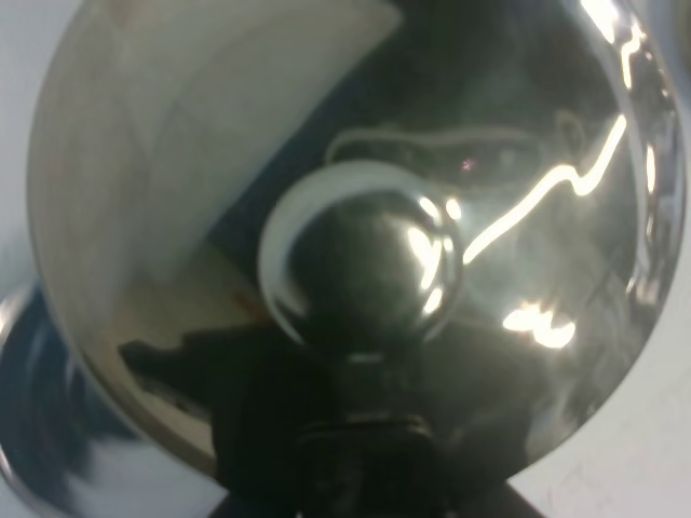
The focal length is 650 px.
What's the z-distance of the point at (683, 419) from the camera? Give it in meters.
about 0.257 meters
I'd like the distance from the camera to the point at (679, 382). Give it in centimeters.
about 25.7 centimeters
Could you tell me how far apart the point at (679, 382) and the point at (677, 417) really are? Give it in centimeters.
about 1.3 centimeters
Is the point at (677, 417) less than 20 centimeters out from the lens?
nope
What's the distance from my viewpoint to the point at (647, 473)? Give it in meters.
about 0.257 meters
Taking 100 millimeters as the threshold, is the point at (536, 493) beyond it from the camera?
yep
